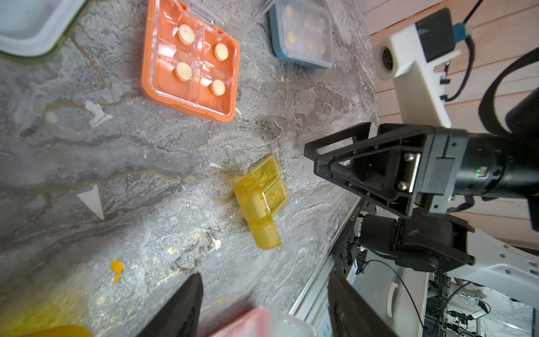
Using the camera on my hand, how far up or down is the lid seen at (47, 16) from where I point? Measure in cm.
10.9 centimetres up

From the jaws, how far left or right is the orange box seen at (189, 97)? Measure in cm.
5.3 centimetres left

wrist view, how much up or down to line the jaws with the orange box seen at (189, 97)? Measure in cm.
7.2 centimetres up

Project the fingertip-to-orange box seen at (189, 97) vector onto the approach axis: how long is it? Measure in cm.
~8.0 centimetres

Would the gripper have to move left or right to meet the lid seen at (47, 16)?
left

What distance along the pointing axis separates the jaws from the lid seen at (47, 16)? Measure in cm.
~4.5 centimetres

